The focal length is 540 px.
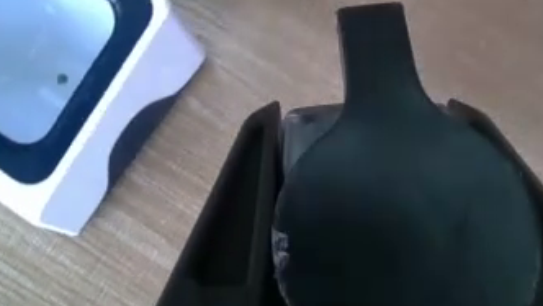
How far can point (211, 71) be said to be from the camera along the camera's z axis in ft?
0.897

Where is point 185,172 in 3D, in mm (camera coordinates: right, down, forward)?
(-41, 9, 265)

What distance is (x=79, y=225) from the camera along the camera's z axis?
0.815 ft

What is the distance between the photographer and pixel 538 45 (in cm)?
26.6

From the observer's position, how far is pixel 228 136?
267mm

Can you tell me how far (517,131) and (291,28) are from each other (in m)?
0.126

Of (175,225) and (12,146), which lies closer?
(12,146)

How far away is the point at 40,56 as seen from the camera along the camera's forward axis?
0.214m

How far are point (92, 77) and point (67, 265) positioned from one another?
10.1cm

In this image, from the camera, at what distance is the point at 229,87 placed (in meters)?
0.271

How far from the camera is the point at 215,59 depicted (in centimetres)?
27.4

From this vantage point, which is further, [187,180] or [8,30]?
[187,180]

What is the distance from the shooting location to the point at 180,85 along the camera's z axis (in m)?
0.254

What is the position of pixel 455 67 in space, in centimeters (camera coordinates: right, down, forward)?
(9.5, -4.4, 26.6)

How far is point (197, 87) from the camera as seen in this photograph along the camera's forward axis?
272 millimetres

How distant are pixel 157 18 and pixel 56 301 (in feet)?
0.468

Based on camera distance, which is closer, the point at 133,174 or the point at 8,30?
the point at 8,30

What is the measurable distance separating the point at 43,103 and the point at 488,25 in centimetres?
21.3

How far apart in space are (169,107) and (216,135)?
2.6 cm

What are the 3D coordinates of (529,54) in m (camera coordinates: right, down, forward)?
(0.133, -0.051, 0.265)
